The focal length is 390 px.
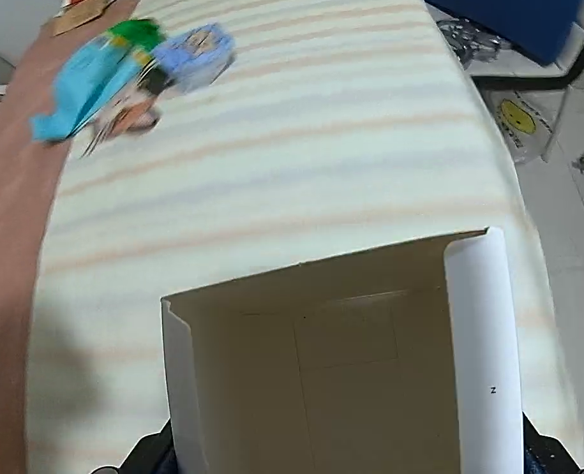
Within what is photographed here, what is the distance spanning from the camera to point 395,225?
276 mm

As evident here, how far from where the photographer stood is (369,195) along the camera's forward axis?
0.29 m

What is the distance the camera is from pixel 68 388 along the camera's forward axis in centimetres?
28.1

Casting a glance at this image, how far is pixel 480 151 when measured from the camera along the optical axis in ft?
0.95

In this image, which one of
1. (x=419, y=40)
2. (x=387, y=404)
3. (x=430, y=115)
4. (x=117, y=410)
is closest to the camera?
(x=387, y=404)

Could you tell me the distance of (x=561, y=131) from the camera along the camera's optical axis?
112.4 centimetres

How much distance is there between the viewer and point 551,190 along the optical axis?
103.9cm

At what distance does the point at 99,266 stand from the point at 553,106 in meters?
1.38

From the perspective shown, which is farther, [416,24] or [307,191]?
[416,24]

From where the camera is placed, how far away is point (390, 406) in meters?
0.14

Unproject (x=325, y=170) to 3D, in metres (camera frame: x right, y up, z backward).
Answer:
(0.025, 0.053, -0.310)

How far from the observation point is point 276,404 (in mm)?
142

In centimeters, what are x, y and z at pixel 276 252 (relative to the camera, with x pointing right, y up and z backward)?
(-1.2, -1.1, -28.8)

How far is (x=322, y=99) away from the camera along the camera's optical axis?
34.6 cm

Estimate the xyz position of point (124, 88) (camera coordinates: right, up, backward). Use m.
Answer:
(-0.210, 0.187, -0.435)

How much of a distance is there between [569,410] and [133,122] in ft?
1.57

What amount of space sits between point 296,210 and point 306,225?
0.61 inches

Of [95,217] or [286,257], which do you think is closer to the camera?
[286,257]

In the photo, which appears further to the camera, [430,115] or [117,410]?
[430,115]

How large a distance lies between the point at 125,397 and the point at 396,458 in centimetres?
22.0

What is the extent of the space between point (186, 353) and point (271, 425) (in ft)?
0.20

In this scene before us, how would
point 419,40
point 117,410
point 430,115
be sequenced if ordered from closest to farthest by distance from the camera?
1. point 117,410
2. point 430,115
3. point 419,40

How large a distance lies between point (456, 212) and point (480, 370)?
0.22 meters
